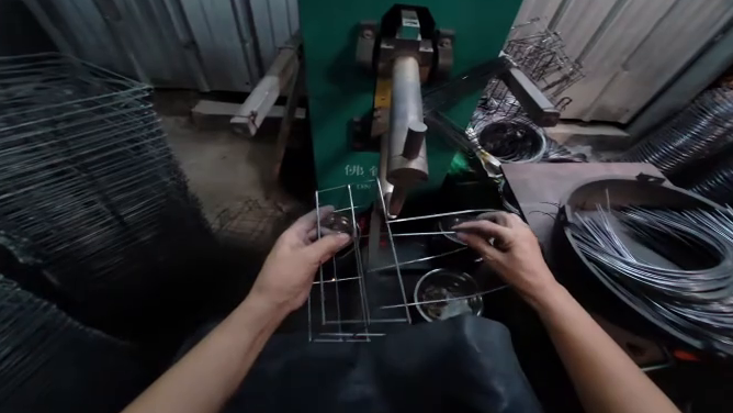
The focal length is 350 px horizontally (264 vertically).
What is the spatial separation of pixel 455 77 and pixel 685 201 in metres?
0.610

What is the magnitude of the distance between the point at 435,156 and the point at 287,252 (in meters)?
0.533

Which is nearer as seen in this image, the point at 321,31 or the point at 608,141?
the point at 321,31

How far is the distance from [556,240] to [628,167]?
397 mm

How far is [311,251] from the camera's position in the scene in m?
0.388

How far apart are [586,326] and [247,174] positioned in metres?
1.241

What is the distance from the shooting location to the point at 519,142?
3.660 feet

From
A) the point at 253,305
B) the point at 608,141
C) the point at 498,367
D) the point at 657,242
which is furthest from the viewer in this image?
the point at 608,141

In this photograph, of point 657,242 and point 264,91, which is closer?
point 264,91

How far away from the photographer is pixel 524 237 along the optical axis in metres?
0.376

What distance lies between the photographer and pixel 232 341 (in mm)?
354

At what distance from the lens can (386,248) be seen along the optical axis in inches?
41.46

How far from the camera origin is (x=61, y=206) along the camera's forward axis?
581 mm

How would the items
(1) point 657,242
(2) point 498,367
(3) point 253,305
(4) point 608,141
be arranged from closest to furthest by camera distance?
1. (3) point 253,305
2. (2) point 498,367
3. (1) point 657,242
4. (4) point 608,141

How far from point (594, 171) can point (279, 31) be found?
1.149 metres

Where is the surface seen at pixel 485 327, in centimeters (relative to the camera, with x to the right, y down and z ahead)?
(16.9, 21.8, 53.9)

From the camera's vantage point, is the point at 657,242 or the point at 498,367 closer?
the point at 498,367

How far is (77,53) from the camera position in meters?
1.273

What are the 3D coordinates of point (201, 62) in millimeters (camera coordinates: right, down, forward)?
(-622, -705, 1271)

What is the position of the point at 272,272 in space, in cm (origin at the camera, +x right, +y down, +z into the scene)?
(-8.5, 7.7, 37.5)

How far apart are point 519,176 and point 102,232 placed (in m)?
0.799

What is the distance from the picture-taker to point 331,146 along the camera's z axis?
83.2cm

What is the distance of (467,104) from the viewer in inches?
25.87
